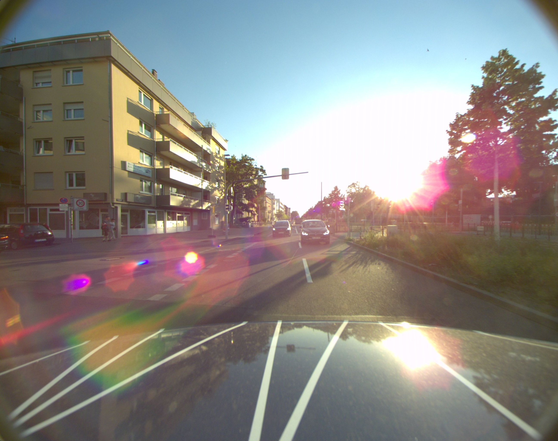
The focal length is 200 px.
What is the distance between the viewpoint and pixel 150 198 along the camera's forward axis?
18999 millimetres

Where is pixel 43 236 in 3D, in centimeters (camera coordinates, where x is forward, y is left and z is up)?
(1210, 1463, -86)

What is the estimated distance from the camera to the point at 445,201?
2584cm

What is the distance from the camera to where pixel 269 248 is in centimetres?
1190

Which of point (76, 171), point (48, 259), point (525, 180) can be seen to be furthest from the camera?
point (525, 180)

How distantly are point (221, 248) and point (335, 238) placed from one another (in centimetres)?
945

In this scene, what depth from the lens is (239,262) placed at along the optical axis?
7818 mm

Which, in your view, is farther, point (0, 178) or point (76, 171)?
point (0, 178)

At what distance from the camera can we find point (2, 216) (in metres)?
17.4

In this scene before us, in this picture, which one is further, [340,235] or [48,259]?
[340,235]

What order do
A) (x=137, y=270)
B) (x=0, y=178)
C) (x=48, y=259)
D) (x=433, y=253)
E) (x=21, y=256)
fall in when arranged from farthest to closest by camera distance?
(x=0, y=178), (x=21, y=256), (x=48, y=259), (x=137, y=270), (x=433, y=253)

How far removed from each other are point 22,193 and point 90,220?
5491 millimetres

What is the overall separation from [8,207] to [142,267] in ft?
67.0

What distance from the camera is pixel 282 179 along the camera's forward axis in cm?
1638

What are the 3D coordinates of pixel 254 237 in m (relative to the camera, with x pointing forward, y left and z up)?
(20.75, 2.65, -1.55)

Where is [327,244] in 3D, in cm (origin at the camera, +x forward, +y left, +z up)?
(1290, -315, -144)

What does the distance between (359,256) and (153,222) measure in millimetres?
19836

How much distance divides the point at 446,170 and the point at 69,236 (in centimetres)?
8289

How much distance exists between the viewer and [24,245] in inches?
450

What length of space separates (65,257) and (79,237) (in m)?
8.66

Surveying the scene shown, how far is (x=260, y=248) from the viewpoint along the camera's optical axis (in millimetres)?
12056

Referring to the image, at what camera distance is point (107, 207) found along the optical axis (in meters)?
15.8

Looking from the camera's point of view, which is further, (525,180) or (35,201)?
(525,180)
